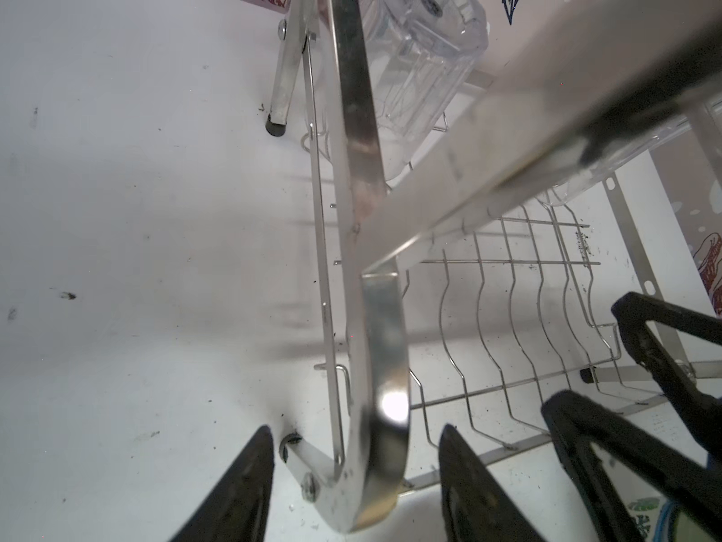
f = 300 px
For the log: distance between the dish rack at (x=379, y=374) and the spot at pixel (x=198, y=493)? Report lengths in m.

About 0.166 meters apart.

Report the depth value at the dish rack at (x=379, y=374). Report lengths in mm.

Maybe 72 millimeters.

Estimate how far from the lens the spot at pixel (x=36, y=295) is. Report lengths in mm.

The spot at pixel (x=36, y=295) sits about 164 millimeters away.

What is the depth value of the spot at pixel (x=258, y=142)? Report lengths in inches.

9.6 inches.

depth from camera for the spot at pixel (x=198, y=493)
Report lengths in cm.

Its depth is about 17.1 centimeters.

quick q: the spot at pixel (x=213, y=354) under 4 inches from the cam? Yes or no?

No.

